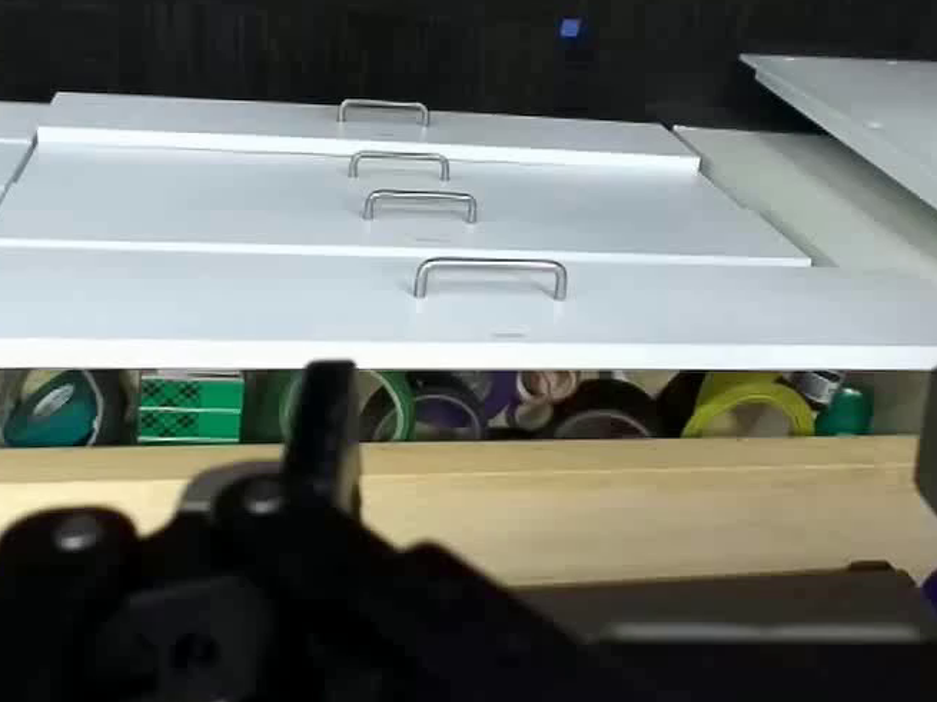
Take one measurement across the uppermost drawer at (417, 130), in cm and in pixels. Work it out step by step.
True size: about 76.3 cm
Edge pixels: (48, 114), (682, 143)
Size in pixels = sqrt((682 - 48)^2 + (143 - 114)^2) = 635 px
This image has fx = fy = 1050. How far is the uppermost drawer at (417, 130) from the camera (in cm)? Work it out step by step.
Depth = focal length * true size / size in pixels = 1050 * 76.3 / 635 = 126.2 cm
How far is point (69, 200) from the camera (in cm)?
97.3
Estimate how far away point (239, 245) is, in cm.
91.4
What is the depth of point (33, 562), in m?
0.102
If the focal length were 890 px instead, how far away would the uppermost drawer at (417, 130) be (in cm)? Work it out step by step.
Depth = focal length * true size / size in pixels = 890 * 76.3 / 635 = 106.9 cm
